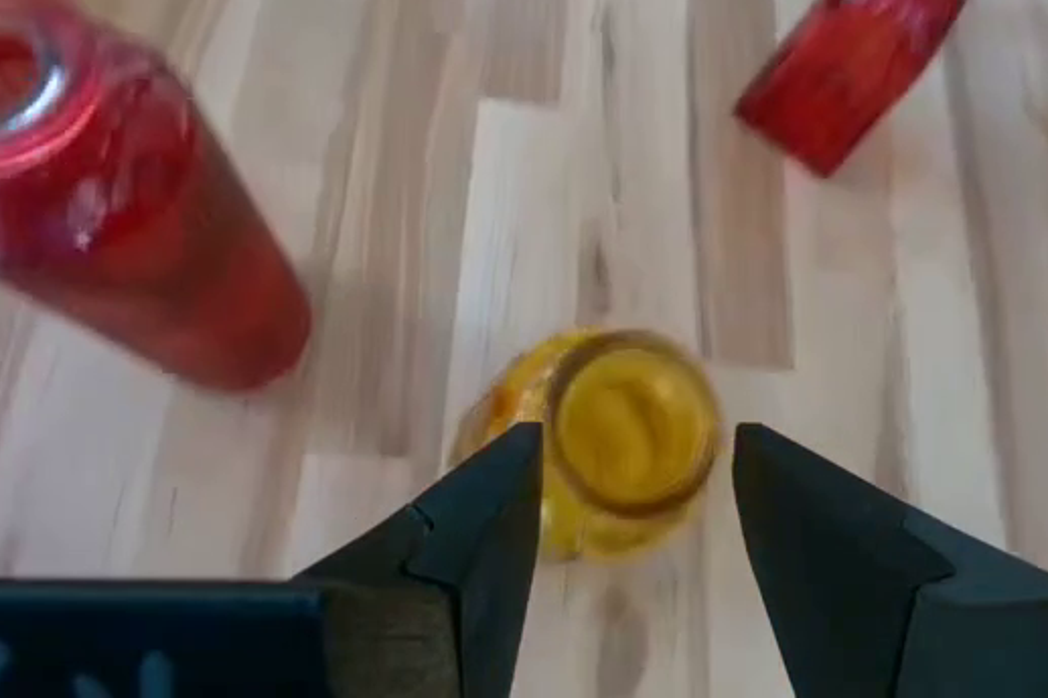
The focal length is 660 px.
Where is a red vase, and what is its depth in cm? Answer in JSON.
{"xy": [94, 207], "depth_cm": 10.7}
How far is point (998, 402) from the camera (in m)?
0.274
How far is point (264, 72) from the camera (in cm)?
24.6
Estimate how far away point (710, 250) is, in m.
0.265
